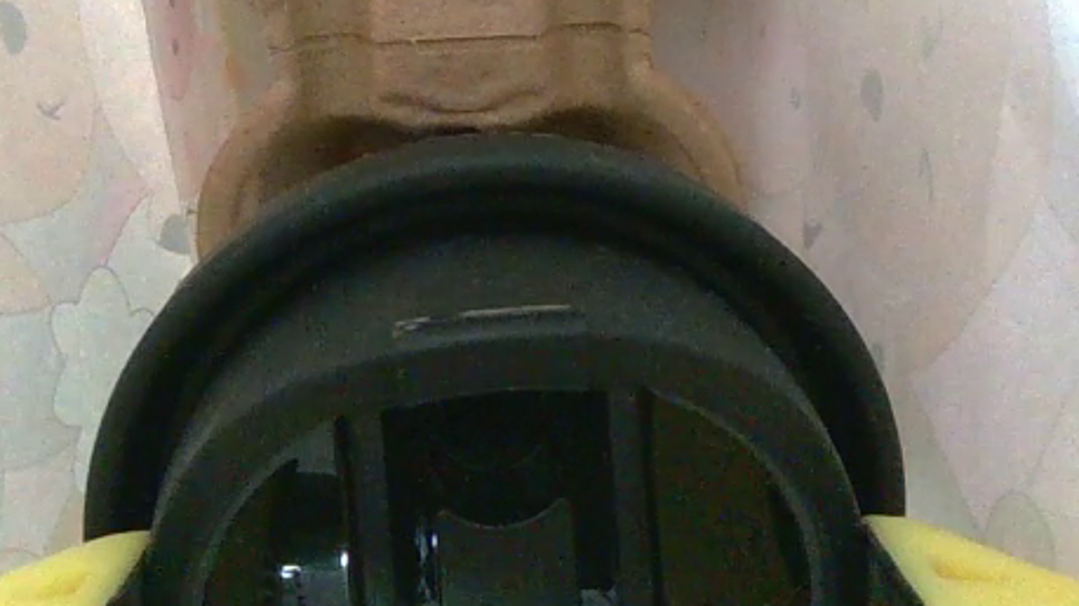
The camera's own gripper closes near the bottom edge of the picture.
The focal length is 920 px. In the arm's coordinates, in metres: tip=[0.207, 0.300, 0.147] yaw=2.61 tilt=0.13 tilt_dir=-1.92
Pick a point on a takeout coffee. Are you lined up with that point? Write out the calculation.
Takeout coffee: pixel (499, 548)
Going straight down, the gripper lands at: (508, 578)
Error right in the picture ≈ 0.000 m
Error up in the picture ≈ 0.010 m
Picture right, in the arm's axes = (cos(yaw), sin(yaw)) = (cos(2.61), sin(2.61)) = (-0.862, 0.507)
Picture up, in the arm's axes = (-sin(yaw), cos(yaw)) = (-0.507, -0.862)
Move = error right × picture right + error up × picture up = 0.000 × (-0.862, 0.507) + 0.010 × (-0.507, -0.862) = (-0.005, -0.009) m
New position = tip + move = (0.207, 0.300) + (-0.005, -0.009) = (0.202, 0.291) m
Length of the move = √((-0.005)² + (-0.009)²) = 0.010 m
Lined up (within 0.02 m)? 0.010 < 0.02, so yes
